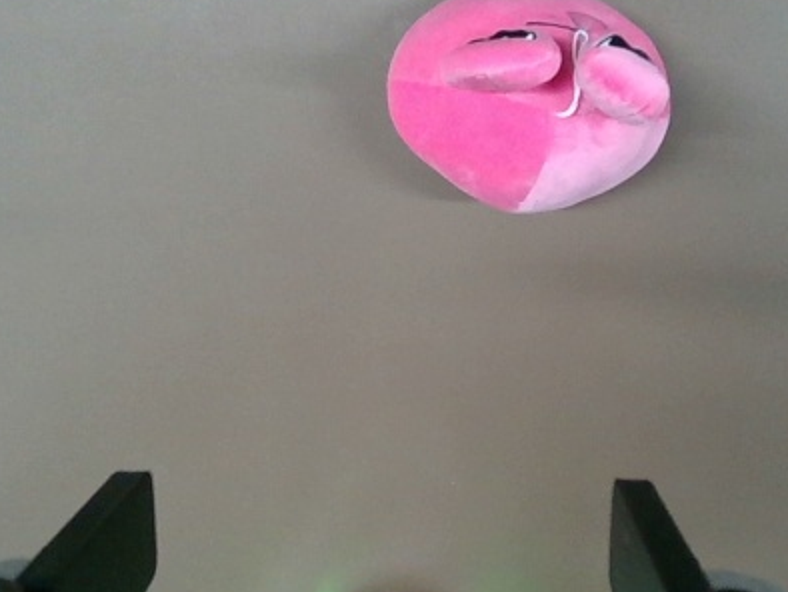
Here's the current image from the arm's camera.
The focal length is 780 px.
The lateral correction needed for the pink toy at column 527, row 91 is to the right.
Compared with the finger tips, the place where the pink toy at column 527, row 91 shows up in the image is higher.
